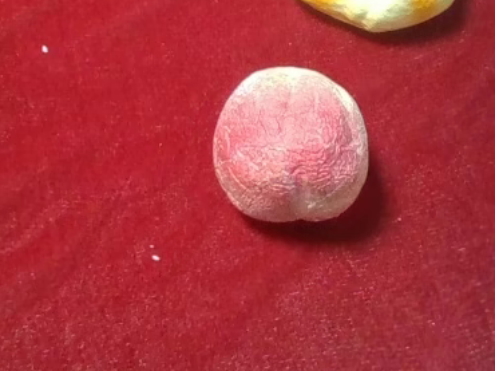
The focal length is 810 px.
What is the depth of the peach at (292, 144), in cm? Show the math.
Physical size ≈ 6.5 cm
Edges: (213, 144), (367, 144)
Size in the image = 367 - 213 = 154 px
Distance = focal length · physical size / size in the image = 810 · 6.5 / 154 = 34.2 cm
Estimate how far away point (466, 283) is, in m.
0.365
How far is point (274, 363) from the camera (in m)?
0.348
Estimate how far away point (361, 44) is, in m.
0.433
